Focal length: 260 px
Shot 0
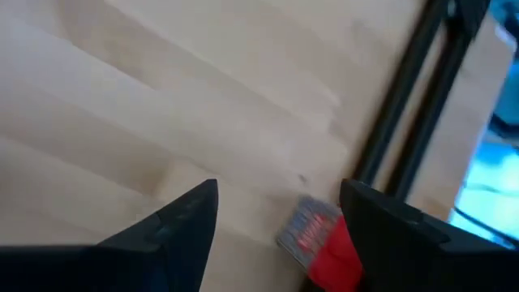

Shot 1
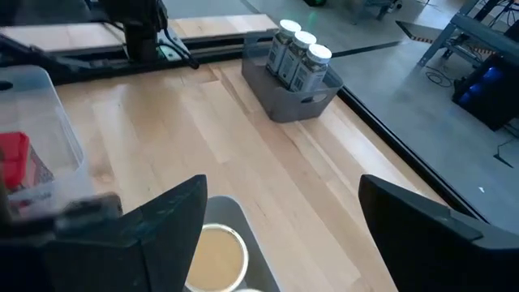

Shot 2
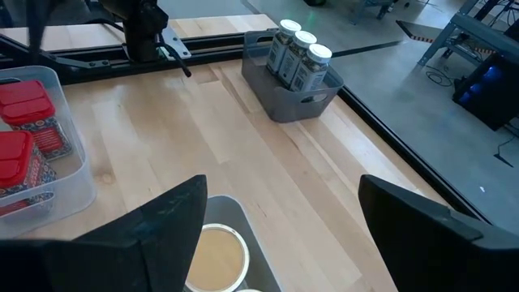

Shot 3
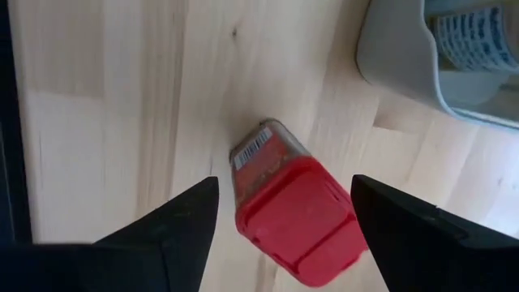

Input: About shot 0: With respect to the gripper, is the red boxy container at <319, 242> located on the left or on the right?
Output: Relative to the gripper, the red boxy container at <319, 242> is on the right.
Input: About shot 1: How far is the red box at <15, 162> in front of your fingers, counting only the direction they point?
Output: Counting only the direction the gripper points, the red box at <15, 162> is ahead of the jaw tips by 139 millimeters.
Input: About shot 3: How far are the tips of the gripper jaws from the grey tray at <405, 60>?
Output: The grey tray at <405, 60> sits 84 millimeters from the gripper's fingertips.
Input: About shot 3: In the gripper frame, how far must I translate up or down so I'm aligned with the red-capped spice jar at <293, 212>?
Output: For the arm to point straight at the red-capped spice jar at <293, 212>, its up/down shift in the gripper's own frame is 13 millimeters down.
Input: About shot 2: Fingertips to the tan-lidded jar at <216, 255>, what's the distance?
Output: The gap from the gripper tips to the tan-lidded jar at <216, 255> is around 138 millimeters.
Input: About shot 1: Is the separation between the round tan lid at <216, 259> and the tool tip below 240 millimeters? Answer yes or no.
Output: Yes
